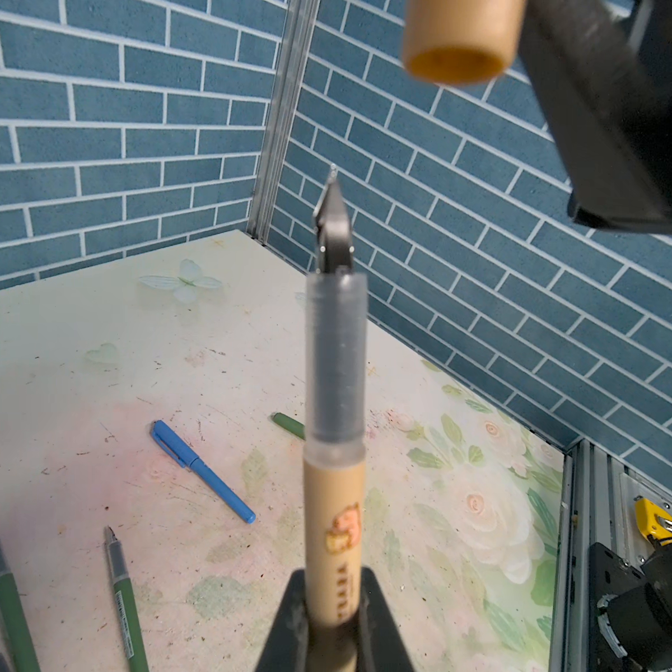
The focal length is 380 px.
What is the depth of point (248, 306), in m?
0.575
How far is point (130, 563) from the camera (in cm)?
29.8
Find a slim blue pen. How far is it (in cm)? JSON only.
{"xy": [166, 437], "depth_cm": 37.3}
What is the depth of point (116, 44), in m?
0.407
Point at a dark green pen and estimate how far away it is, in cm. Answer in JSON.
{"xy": [121, 582], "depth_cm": 28.2}
